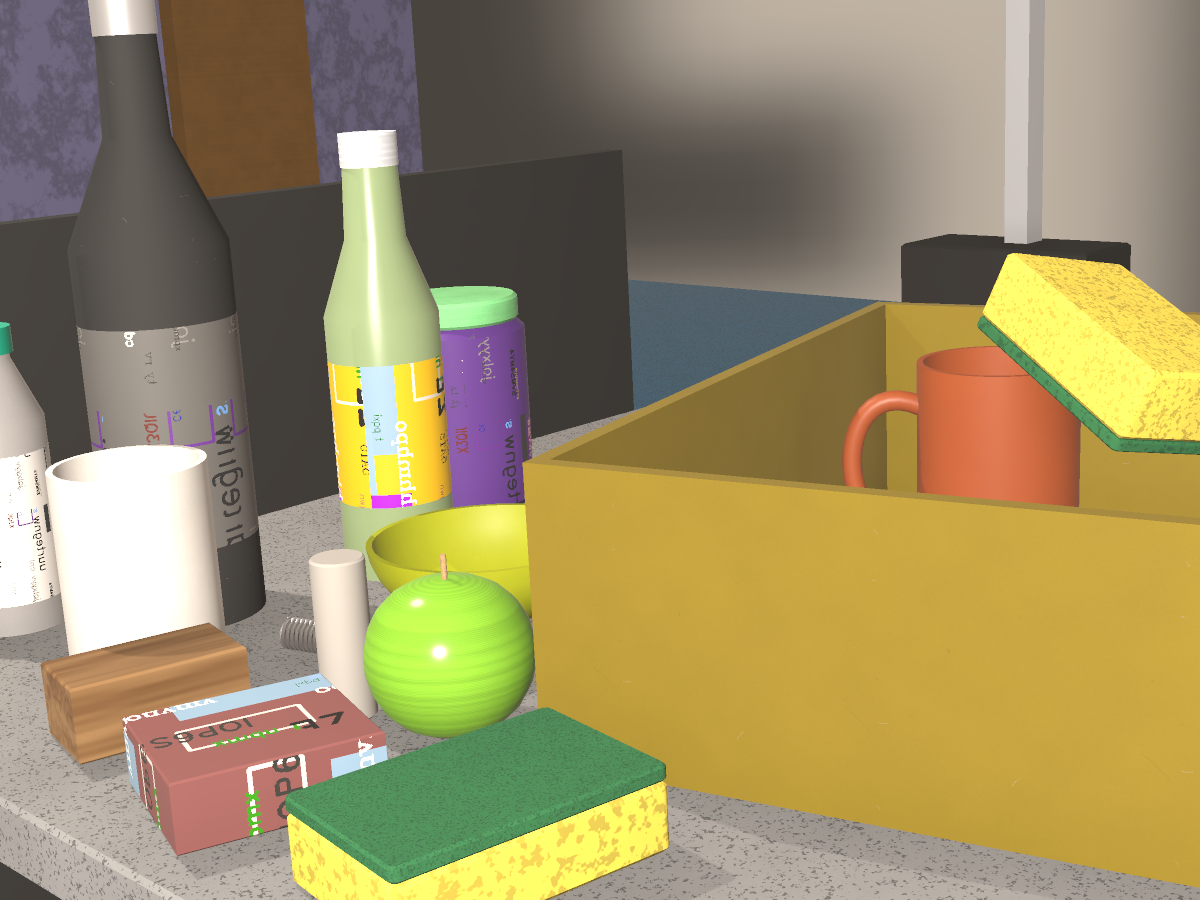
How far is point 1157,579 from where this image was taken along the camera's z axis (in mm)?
517

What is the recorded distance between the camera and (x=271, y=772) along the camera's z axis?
599mm

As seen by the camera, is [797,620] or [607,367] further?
[607,367]

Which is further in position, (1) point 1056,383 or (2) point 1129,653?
(1) point 1056,383

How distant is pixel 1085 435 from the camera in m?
0.896

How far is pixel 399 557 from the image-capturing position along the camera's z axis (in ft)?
2.771

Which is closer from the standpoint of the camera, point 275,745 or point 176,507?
point 275,745

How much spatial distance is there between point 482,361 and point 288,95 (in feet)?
9.288

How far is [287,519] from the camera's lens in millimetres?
1008

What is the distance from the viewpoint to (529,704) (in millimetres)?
708

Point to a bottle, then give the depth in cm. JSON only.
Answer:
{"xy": [161, 297], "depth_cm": 78.0}

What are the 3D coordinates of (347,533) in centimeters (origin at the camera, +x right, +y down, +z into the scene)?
(-13.4, 4.4, 88.9)

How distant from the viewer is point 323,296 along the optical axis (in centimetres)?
130.5

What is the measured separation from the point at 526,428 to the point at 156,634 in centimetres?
32.4

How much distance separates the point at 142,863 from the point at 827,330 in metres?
0.442

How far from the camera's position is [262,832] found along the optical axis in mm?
602

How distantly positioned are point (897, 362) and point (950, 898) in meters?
0.450

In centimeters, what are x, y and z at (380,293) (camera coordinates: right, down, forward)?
(-11.1, -7.9, 84.9)
